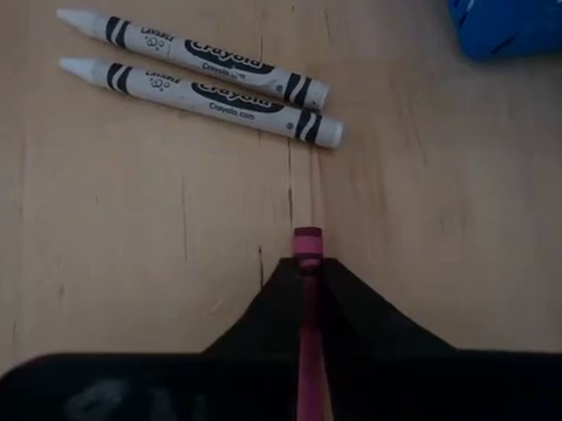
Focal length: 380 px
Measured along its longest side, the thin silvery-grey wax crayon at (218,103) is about 7.6 centimeters.
